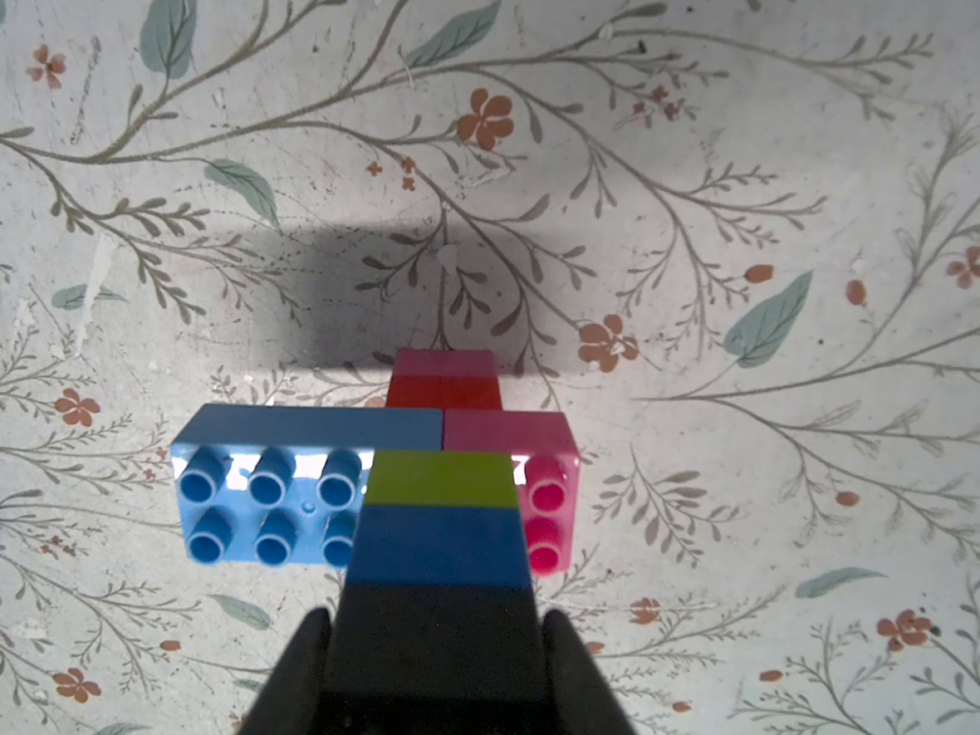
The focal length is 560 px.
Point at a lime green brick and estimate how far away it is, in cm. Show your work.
Location: (413, 479)
Edge pixels: (369, 476), (513, 482)
Apparent span = √((513 - 369)² + (482 - 476)²) = 144 px
Actual span ≈ 3.0 cm
Distance from the camera = focal length · actual span / apparent span = 560 · 3.0 / 144 = 11.7 cm
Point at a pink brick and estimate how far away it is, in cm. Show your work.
Location: (418, 361)
Edge pixels: (395, 362), (495, 364)
Apparent span = √((495 - 395)² + (364 - 362)²) = 100 px
Actual span ≈ 3.1 cm
Distance from the camera = focal length · actual span / apparent span = 560 · 3.1 / 100 = 17.4 cm
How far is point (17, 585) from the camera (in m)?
0.216
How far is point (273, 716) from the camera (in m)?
0.070
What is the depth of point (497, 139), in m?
0.162
